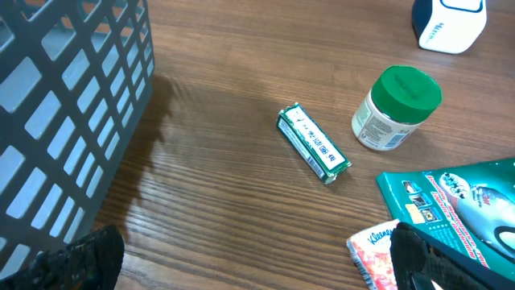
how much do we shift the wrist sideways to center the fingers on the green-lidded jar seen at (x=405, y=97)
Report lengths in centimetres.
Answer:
Right: 14.9 cm
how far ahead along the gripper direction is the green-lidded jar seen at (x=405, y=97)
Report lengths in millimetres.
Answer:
Approximately 188 mm
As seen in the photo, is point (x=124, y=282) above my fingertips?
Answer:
No
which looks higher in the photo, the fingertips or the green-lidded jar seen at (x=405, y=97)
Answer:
The green-lidded jar seen at (x=405, y=97)
